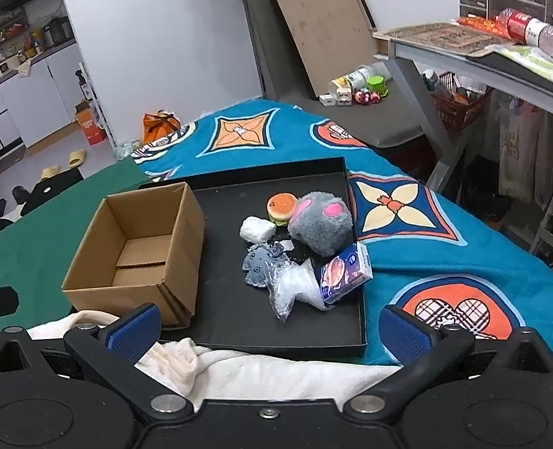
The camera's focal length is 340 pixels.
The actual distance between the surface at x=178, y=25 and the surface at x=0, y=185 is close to 1996 millimetres.
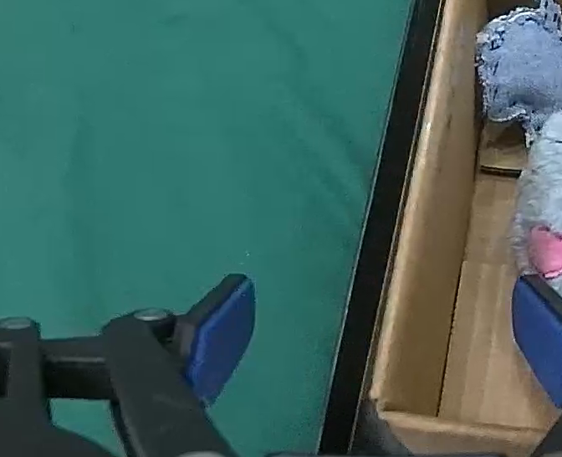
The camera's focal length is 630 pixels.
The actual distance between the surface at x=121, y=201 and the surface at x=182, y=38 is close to 116 millimetres.
